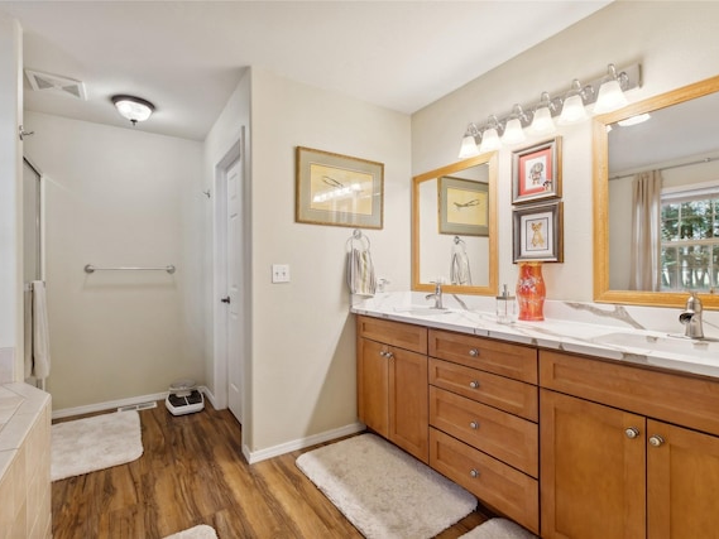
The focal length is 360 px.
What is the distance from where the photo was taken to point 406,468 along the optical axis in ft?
6.64

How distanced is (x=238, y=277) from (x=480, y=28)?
2.17 metres

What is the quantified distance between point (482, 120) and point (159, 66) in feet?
6.55

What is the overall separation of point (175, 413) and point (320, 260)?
5.59 feet

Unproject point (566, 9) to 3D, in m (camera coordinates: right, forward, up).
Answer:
(0.97, 1.72, 1.23)

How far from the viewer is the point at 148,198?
10.0ft

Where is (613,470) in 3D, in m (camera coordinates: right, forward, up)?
(0.84, 1.22, -0.66)

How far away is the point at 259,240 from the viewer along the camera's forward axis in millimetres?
2134

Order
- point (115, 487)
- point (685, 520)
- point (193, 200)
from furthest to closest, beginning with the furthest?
1. point (193, 200)
2. point (115, 487)
3. point (685, 520)

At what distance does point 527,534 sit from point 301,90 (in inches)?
104

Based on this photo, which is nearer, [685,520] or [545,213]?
[685,520]

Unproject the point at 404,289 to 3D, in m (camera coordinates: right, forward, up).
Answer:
(0.34, 2.76, -0.16)

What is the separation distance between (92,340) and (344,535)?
2.53 m

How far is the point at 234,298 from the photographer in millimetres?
2759

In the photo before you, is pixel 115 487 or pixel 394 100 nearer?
pixel 115 487

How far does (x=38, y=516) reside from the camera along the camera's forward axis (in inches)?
48.6

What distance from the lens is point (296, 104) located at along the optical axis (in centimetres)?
228

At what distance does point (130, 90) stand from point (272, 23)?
1.26 metres

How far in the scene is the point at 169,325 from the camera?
3139mm

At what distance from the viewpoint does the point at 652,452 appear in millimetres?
1128

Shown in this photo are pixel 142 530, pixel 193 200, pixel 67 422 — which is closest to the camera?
pixel 142 530

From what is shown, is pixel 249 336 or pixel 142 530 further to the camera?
pixel 249 336

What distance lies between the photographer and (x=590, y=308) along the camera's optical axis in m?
1.76
